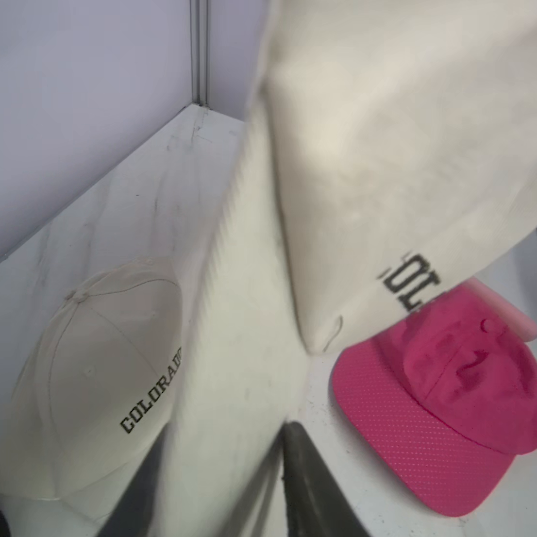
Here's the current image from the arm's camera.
**If the robot turned its wrist camera as little as possible so that the raised cream cap at x=433, y=120 ended up dead centre, would it turn right or left?**
right

**Which way does the raised cream cap at x=433, y=120 travel if it's shoved inward, toward the photo's middle, right or left?**
left

**Scanning the camera image from right to left, does the pink cap at x=475, y=402 show up earlier than the gripper?**
yes

